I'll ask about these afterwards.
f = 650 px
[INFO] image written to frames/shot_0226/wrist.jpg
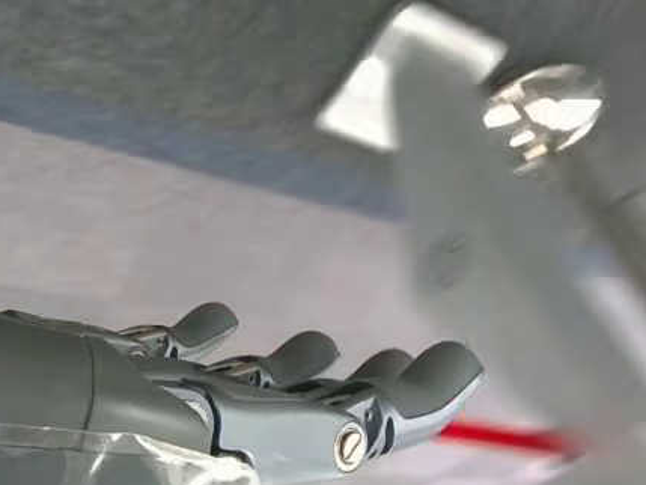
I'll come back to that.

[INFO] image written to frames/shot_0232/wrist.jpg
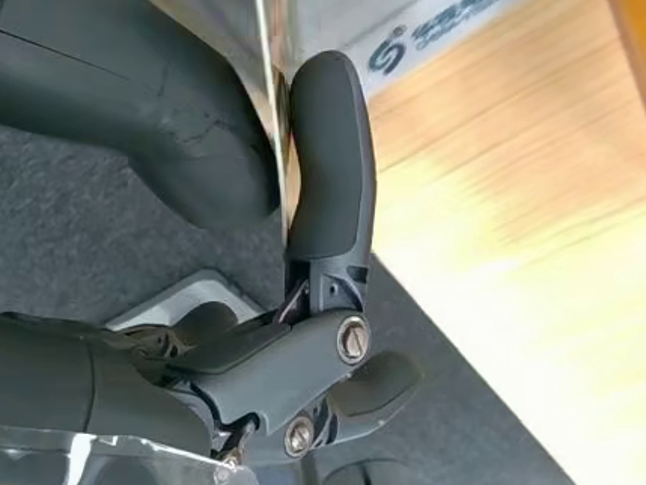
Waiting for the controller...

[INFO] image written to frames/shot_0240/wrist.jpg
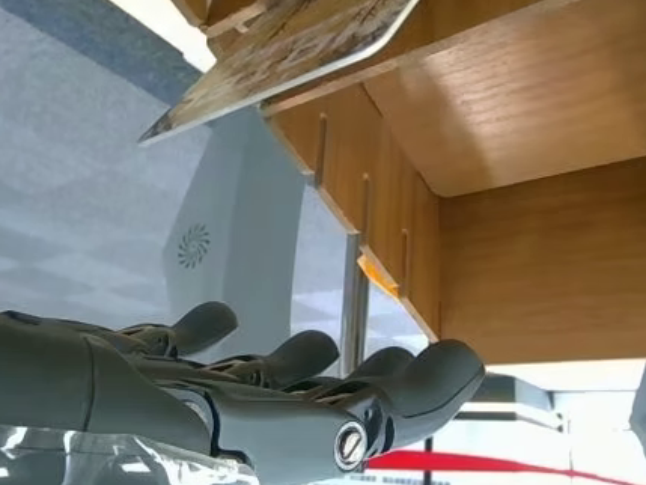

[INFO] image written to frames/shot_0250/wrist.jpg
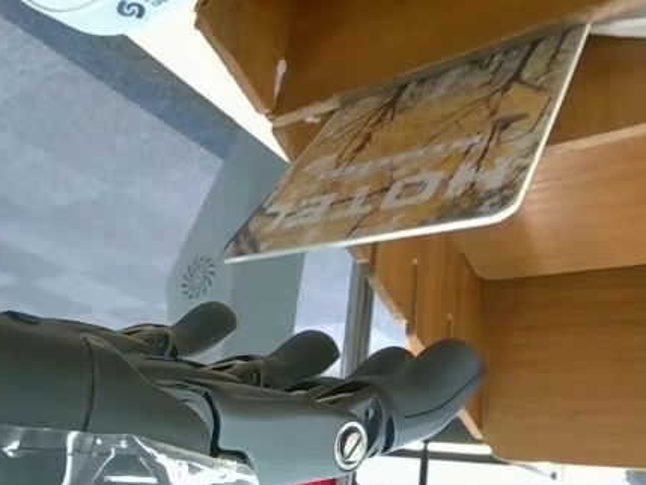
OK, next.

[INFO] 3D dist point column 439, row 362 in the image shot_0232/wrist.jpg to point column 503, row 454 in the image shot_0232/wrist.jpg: 0.69 m
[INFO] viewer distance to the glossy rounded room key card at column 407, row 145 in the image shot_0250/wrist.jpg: 0.11 m
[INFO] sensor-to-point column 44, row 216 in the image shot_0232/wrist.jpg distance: 1.21 m
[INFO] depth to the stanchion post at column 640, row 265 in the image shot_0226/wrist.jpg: 1.30 m
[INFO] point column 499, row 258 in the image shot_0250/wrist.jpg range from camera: 0.23 m
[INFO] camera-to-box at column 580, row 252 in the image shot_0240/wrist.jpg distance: 0.21 m
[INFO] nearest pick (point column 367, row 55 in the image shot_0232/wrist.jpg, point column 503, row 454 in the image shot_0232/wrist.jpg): Point column 367, row 55 in the image shot_0232/wrist.jpg
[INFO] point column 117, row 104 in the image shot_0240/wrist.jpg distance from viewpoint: 1.86 m
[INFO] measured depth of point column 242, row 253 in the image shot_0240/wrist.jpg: 1.30 m
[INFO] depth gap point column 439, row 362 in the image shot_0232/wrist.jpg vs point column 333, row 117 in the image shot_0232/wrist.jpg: 1.66 m
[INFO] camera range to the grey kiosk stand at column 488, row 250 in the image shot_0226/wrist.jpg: 1.02 m
